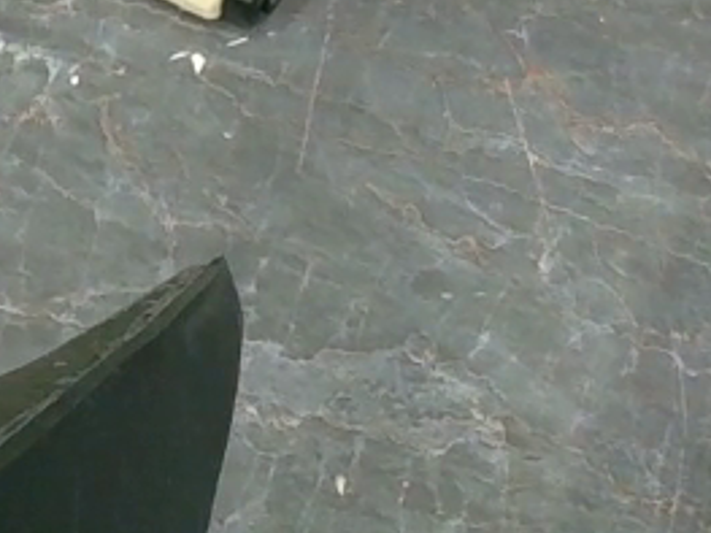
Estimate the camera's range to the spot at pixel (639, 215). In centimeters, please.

43.3 cm

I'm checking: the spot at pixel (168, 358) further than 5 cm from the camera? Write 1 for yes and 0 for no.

1

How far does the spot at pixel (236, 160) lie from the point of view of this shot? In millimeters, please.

411 mm

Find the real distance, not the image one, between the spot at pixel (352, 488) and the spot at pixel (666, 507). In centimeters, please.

10.5 cm

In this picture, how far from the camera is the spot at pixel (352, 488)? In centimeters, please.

37.0 cm

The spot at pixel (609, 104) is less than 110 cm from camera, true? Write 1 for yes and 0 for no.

1

